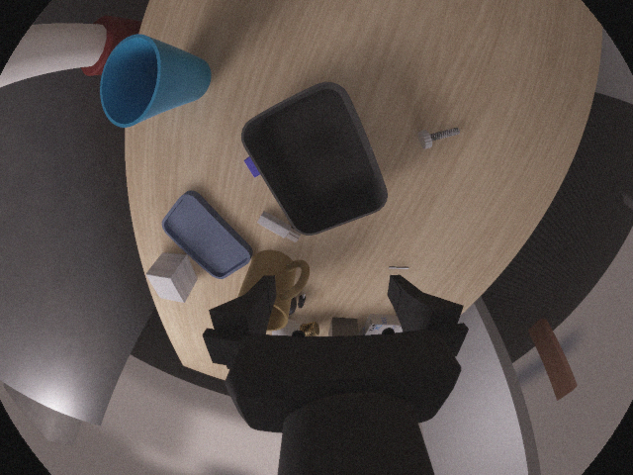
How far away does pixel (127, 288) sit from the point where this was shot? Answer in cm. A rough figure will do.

57 centimetres

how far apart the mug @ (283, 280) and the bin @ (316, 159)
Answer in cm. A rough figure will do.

15 centimetres

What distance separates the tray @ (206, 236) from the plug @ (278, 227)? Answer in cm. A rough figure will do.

11 centimetres

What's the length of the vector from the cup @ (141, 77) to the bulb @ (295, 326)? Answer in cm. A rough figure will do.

40 centimetres

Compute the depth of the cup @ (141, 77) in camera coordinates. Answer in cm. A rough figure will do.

12 centimetres

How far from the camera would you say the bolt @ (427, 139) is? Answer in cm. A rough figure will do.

18 centimetres

